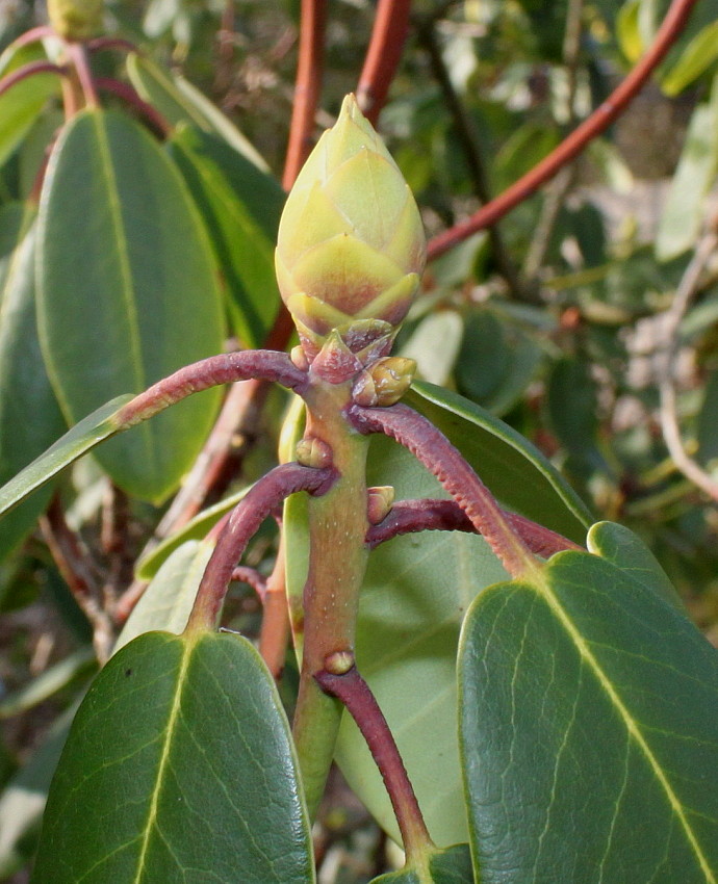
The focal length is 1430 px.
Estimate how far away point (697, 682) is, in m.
0.165
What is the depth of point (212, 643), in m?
0.169
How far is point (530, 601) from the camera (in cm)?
16.5
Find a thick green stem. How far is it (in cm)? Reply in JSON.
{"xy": [331, 576], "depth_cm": 17.4}
